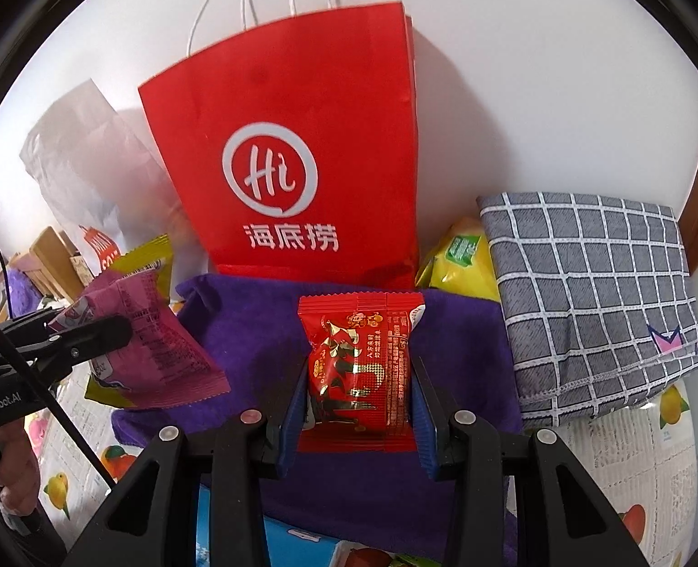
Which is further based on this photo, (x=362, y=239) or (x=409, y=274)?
(x=409, y=274)

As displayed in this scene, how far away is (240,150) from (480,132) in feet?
0.752

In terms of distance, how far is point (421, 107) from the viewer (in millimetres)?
231

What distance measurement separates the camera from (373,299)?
0.391ft

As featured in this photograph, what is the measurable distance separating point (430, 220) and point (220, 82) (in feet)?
0.870

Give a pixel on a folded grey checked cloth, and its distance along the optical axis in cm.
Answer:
(594, 296), 19.8 cm

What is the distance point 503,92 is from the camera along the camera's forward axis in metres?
0.197

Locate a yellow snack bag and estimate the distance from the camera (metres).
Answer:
[462,260], 0.254 metres

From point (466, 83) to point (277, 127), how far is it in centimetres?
18.5

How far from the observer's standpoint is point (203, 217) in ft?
0.818

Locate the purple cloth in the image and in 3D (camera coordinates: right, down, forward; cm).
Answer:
[252,311], at (-10.7, 3.0, 29.9)

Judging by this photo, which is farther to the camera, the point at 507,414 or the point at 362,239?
the point at 362,239

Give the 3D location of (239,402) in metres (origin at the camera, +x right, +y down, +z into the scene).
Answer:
(-0.101, 0.109, 0.227)

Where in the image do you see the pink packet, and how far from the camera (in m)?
(143, 341), 0.125 m

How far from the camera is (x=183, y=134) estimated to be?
181 millimetres

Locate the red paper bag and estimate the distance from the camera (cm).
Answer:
[298,133], 17.3 cm

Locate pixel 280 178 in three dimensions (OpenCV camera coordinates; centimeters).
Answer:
(-5.3, -8.1, 20.2)

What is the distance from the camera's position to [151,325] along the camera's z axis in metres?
0.129

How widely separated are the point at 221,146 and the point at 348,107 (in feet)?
0.347

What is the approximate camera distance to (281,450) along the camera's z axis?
67 millimetres

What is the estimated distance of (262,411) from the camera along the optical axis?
0.080 m

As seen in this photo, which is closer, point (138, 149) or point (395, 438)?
point (395, 438)

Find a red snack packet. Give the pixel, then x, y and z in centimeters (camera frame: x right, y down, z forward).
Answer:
(360, 370), at (0.4, 3.1, 9.8)
